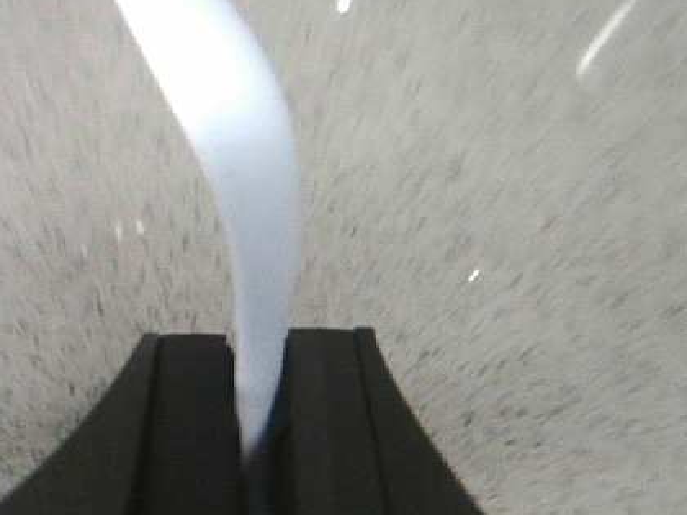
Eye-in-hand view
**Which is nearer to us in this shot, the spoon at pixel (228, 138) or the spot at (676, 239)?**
The spoon at pixel (228, 138).

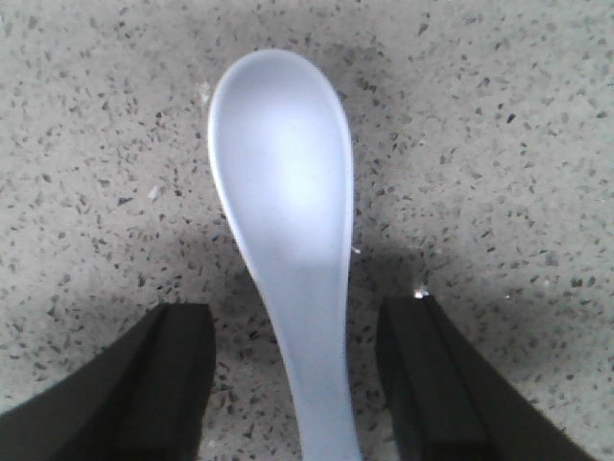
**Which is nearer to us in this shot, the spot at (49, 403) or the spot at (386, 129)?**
The spot at (49, 403).

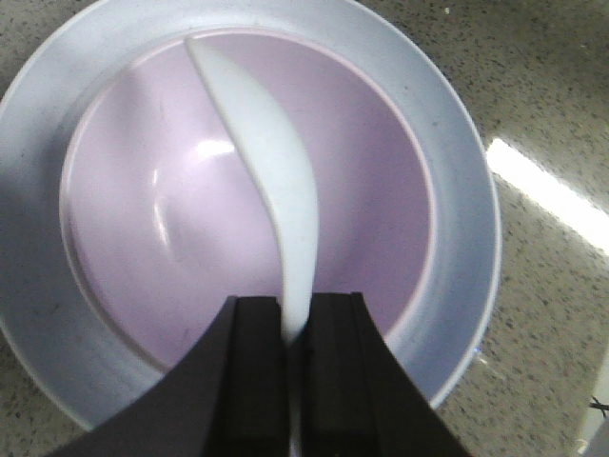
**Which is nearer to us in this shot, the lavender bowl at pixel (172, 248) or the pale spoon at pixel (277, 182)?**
The pale spoon.

